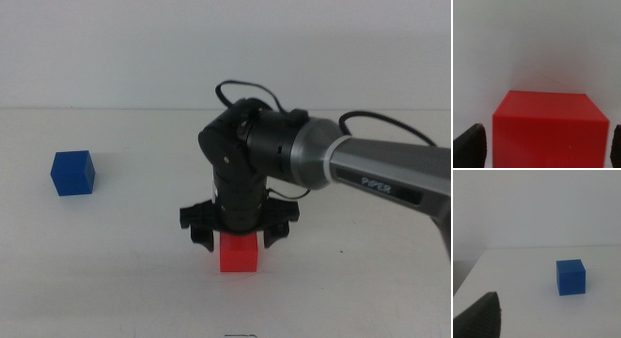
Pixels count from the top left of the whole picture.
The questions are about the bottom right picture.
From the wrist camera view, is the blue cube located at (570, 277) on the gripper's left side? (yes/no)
no
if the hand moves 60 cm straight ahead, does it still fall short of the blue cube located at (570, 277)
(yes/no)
no
